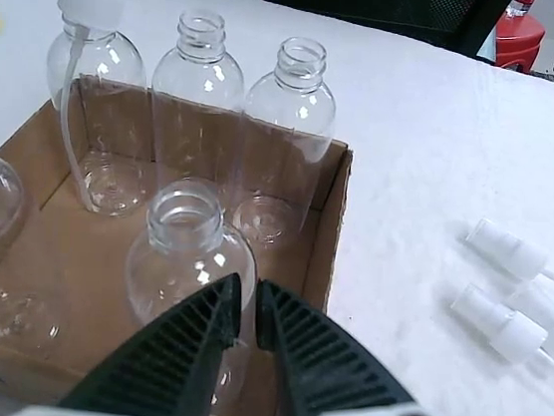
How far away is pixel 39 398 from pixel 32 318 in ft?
0.162

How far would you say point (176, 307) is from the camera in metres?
0.116

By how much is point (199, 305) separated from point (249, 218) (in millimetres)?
147

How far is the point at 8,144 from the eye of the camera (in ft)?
0.694

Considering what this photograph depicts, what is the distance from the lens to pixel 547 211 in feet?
1.064

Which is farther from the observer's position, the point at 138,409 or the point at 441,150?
the point at 441,150

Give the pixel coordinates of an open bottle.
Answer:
(186, 250)

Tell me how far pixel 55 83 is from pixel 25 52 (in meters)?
0.180

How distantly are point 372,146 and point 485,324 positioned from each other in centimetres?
15.2

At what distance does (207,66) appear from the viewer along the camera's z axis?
193 millimetres

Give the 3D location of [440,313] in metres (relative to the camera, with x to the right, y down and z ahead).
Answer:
(0.093, 0.060, 0.255)

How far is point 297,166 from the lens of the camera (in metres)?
0.226

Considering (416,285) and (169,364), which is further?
(416,285)

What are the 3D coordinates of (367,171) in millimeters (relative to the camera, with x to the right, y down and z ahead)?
(64, -26, 320)

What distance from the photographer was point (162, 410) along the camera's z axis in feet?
0.266

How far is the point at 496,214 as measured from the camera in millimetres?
314

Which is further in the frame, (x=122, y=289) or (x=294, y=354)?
(x=122, y=289)

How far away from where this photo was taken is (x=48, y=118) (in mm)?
235
